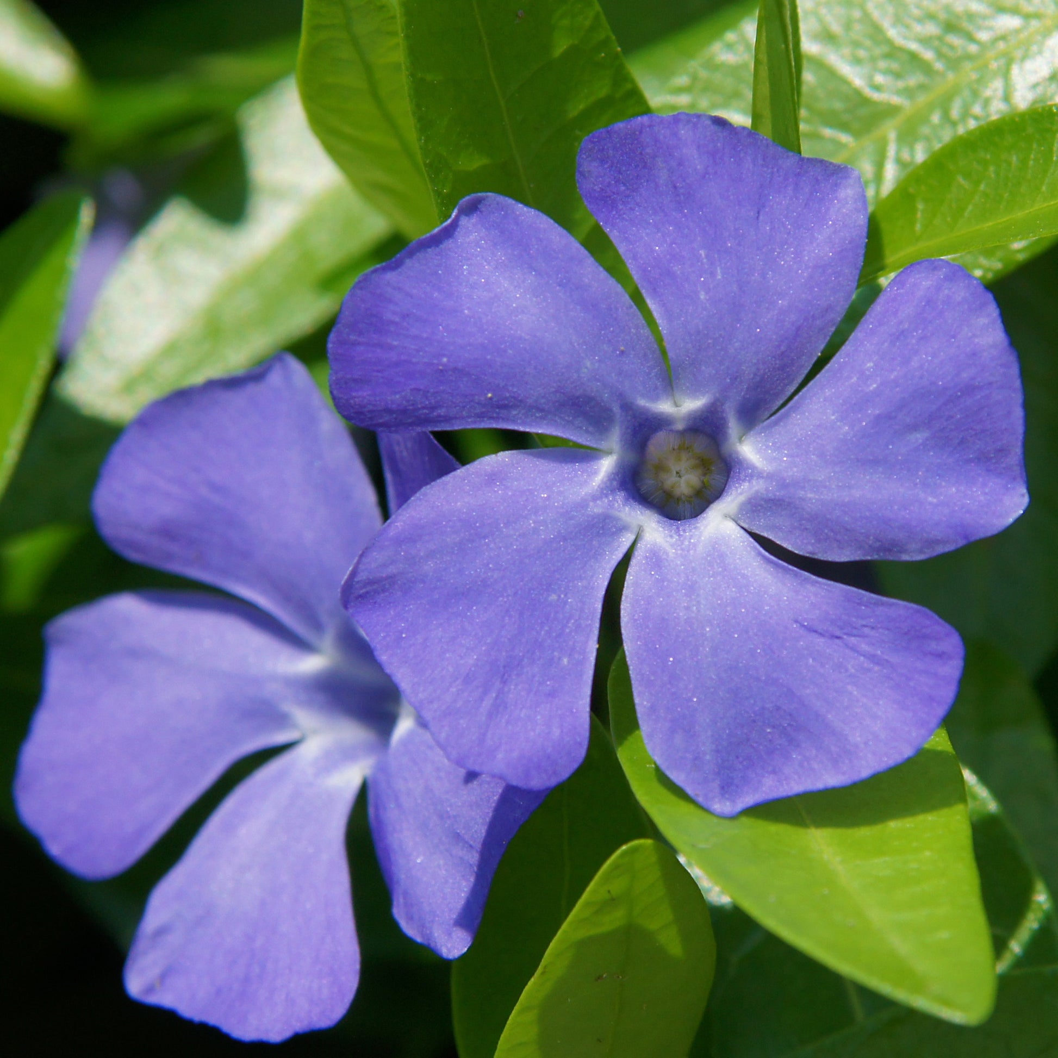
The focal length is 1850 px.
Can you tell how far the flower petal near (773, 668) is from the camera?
Looks like 8.0 cm.
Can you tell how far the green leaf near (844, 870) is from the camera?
Looks like 7.8 cm.
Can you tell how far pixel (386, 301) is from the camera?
Looks like 8.1 cm.
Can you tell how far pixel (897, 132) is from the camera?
Looks like 10.0 cm.
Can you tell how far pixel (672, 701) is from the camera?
Looks like 8.0 cm.
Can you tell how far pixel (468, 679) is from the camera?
Looks like 8.0 cm.
